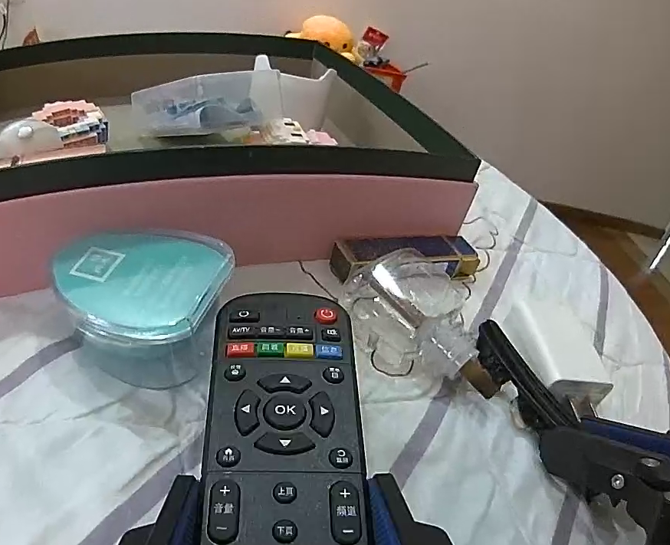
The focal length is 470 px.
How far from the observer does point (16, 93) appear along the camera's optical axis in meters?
0.298

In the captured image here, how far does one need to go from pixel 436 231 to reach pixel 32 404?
8.14 inches

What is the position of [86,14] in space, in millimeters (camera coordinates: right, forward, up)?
(-646, 1048, 765)

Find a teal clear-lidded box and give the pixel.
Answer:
(136, 283)

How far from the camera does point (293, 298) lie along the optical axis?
0.160 m

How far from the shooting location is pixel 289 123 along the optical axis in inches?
11.03

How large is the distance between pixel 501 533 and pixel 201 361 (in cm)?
12.5

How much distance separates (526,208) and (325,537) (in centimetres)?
31.3

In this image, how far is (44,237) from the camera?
161 millimetres

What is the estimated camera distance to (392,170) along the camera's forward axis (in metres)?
0.215

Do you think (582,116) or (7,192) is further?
(582,116)

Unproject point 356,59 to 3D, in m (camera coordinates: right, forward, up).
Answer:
(0.073, 1.253, 0.612)

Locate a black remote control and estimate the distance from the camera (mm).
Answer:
(284, 473), 108 mm

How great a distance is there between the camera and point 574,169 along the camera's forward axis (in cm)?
208.8

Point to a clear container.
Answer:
[207, 102]

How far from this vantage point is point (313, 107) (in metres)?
0.299

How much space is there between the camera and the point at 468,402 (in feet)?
0.594

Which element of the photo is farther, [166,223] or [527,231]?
[527,231]

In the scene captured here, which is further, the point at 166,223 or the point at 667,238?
the point at 667,238

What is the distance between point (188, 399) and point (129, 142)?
203mm
